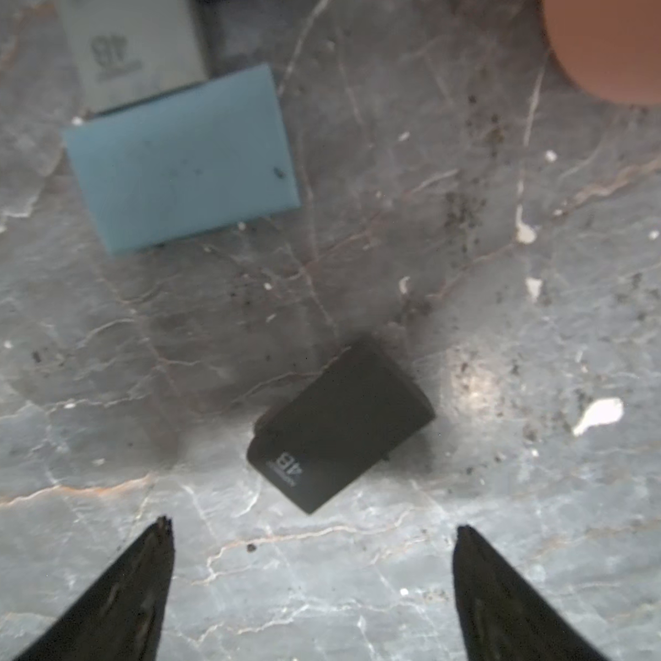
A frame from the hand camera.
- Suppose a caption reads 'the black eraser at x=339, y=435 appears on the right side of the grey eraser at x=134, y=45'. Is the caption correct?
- Yes
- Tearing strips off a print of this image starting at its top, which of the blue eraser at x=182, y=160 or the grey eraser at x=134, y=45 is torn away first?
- The grey eraser
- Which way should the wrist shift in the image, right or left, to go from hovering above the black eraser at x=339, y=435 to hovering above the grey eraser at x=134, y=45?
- Left
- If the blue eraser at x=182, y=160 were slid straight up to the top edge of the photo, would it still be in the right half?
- No
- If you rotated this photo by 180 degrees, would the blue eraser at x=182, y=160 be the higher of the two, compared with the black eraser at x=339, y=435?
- No
